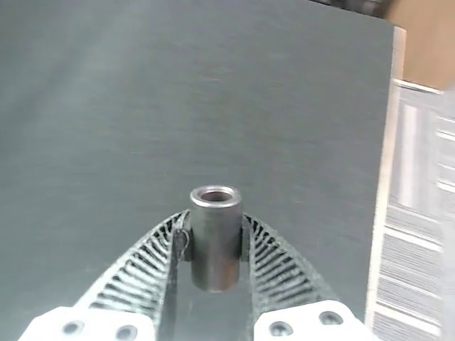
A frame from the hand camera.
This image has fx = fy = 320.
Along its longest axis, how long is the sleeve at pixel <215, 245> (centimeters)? 4.1 cm
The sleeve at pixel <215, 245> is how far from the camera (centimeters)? 11.9 cm
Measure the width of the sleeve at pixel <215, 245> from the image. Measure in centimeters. 2.0 cm
